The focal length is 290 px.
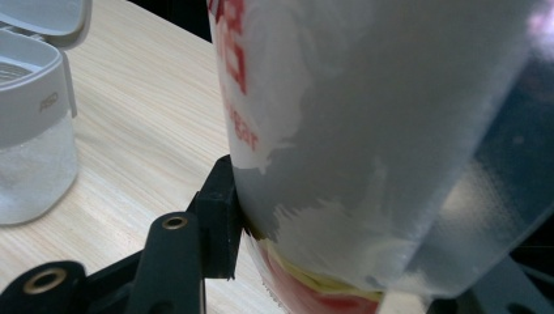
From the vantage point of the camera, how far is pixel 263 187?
66mm

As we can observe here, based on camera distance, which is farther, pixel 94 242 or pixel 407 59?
pixel 94 242

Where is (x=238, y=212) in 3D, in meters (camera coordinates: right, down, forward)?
(-0.011, 0.016, 0.083)

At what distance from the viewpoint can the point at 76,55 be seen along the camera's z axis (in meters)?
0.382

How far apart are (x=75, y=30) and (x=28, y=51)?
0.031 metres

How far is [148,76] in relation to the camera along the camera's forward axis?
39.9cm

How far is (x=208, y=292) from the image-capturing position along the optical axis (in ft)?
0.645

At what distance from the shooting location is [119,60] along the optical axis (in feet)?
1.336

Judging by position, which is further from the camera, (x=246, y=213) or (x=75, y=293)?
(x=246, y=213)

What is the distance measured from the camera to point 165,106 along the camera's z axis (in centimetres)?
35.5

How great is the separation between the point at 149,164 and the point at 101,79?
0.552ft

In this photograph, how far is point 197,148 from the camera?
1.030 feet

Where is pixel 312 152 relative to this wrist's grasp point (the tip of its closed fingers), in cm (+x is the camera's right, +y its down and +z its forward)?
(-0.2, -0.7, -6.1)

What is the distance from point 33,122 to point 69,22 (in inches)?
3.05

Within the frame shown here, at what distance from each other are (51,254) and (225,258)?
0.174 metres

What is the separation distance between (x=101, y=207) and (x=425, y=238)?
23.7 cm

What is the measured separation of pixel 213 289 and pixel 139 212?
8.7cm

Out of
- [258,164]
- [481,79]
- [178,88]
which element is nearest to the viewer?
[481,79]

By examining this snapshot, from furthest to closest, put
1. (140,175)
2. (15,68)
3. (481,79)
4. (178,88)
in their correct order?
1. (178,88)
2. (140,175)
3. (15,68)
4. (481,79)

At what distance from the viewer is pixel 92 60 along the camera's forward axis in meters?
0.385

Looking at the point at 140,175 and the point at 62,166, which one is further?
the point at 140,175

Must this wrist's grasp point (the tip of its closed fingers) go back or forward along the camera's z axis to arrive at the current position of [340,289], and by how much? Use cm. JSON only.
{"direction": "back", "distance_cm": 4.3}

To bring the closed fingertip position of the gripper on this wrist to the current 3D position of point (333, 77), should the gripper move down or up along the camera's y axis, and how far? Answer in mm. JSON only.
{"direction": "up", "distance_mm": 18}

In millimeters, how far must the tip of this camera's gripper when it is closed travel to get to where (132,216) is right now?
170

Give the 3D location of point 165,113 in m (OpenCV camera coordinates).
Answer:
(-0.135, -0.053, 0.344)

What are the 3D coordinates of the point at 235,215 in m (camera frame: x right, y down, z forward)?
(-0.012, 0.017, 0.081)

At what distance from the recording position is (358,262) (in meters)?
0.062
